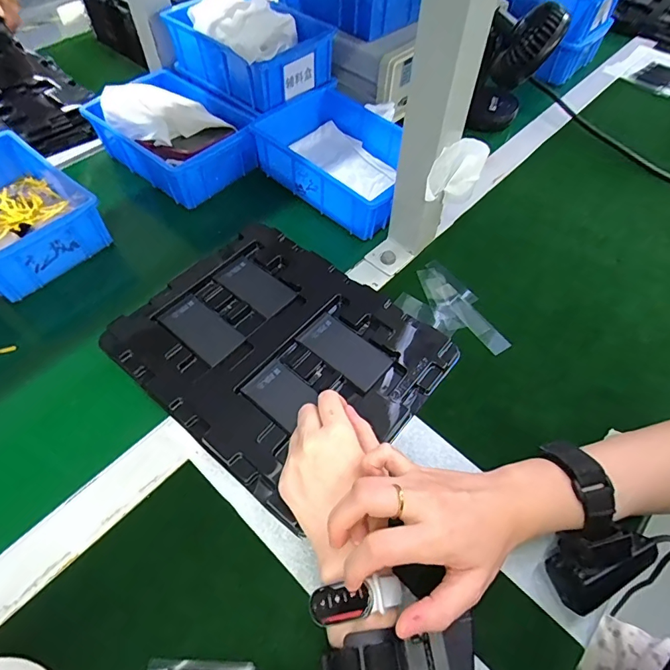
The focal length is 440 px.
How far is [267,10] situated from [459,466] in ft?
1.968

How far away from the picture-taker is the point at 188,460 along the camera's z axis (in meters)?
0.369

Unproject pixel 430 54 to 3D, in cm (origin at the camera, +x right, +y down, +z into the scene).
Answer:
(7.7, -22.7, 35.5)

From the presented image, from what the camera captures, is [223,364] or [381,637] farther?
[223,364]

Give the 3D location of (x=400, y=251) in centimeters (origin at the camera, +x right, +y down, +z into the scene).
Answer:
(7.5, -9.6, 50.2)

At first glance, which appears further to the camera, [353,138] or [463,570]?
[353,138]

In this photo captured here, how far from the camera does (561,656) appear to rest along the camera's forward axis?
0.298 m

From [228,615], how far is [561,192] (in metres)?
0.638

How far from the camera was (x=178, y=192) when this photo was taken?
0.525m

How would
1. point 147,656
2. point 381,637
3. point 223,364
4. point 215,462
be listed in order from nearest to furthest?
point 381,637, point 147,656, point 215,462, point 223,364

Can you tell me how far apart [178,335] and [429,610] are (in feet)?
1.036

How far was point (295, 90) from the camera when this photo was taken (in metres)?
0.571

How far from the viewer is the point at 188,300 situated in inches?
18.00

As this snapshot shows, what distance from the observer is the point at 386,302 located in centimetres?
44.7

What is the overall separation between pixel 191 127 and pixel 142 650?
0.538 metres

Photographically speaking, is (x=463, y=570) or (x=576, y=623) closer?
(x=463, y=570)

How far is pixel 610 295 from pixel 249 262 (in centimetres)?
40.4

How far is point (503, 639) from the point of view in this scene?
303 millimetres

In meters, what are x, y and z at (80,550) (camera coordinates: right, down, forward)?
(-0.192, 0.162, 0.331)

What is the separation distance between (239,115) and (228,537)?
49.3 centimetres

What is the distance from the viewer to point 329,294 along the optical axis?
0.457m

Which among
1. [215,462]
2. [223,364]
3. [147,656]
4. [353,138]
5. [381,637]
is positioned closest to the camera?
[381,637]

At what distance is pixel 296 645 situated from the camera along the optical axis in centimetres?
29.8
